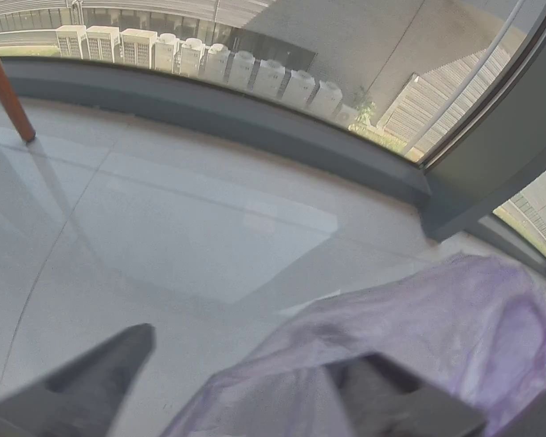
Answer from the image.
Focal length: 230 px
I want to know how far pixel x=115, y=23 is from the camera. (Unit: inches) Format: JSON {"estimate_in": 11.1}
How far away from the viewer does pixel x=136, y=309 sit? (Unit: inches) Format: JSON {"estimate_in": 8.4}
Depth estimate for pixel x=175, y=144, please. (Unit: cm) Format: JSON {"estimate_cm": 34.4}
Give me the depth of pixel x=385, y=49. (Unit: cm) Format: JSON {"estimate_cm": 33.5}
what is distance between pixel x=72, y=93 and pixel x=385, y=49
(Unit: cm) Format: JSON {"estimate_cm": 56.9}
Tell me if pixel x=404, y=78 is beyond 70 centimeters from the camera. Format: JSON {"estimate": false}
